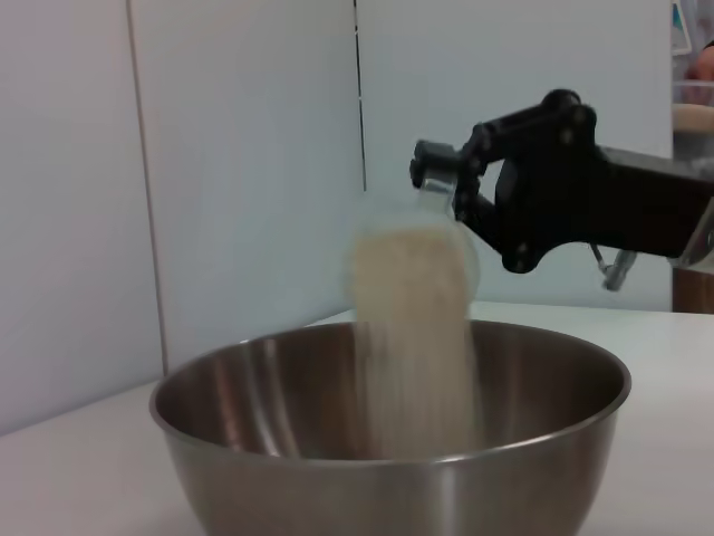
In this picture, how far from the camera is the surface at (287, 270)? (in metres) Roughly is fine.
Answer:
Roughly 0.82 metres.
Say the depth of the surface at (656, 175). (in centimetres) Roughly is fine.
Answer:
Roughly 31 centimetres.
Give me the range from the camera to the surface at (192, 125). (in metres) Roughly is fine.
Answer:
Roughly 0.68 metres.
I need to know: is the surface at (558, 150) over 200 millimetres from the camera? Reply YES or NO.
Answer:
YES.
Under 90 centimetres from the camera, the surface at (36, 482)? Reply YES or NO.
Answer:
YES.
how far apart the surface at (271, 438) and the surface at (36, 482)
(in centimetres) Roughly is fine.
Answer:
Roughly 17 centimetres.
